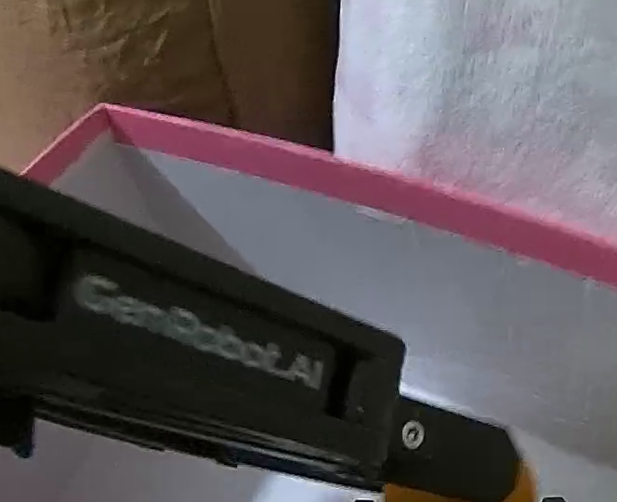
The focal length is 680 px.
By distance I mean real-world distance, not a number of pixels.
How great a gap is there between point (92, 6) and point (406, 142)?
120 millimetres

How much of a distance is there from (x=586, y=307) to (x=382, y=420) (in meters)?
0.090

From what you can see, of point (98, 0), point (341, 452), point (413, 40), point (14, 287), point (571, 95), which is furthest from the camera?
point (98, 0)

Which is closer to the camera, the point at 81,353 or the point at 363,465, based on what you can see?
the point at 81,353

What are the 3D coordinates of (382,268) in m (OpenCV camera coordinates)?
(0.022, 0.005, 0.204)

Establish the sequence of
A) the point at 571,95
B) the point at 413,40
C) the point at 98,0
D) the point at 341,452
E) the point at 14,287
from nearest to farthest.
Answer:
1. the point at 14,287
2. the point at 341,452
3. the point at 571,95
4. the point at 413,40
5. the point at 98,0

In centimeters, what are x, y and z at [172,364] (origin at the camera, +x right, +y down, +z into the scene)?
(-1.6, 1.2, 7.8)

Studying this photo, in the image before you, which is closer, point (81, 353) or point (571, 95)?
point (81, 353)

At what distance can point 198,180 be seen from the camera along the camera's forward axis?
229 millimetres

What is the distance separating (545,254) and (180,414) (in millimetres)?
109

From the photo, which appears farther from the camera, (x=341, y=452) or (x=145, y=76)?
(x=145, y=76)

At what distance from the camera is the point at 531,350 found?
18.9cm

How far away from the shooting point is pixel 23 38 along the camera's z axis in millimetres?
240

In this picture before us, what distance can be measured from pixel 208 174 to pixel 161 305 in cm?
14.9

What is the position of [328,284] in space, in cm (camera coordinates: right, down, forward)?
(0.7, 1.1, 23.1)

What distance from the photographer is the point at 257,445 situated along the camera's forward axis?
91 millimetres

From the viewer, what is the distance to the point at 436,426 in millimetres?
119

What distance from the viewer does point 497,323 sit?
7.45 inches

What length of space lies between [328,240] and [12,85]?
15.4cm

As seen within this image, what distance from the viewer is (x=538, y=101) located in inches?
6.02

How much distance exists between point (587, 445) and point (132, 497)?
0.171 m

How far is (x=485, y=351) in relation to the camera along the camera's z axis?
0.670 feet

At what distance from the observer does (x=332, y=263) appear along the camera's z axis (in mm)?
218
